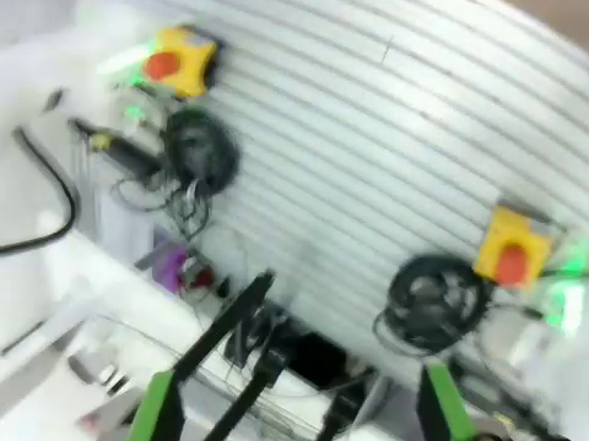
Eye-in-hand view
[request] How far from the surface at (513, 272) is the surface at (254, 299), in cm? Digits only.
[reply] 31.0
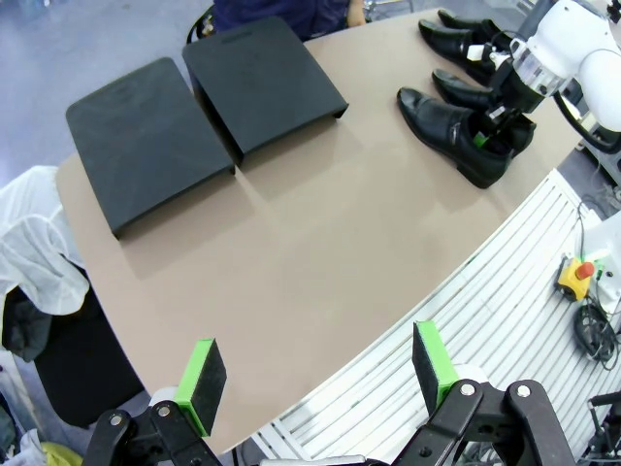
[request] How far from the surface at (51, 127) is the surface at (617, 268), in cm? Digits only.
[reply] 269.0
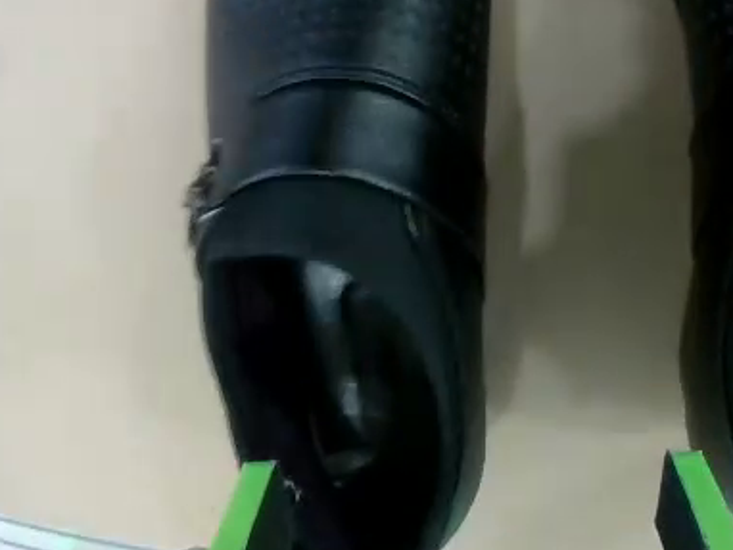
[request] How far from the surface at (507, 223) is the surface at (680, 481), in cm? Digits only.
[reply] 12.6
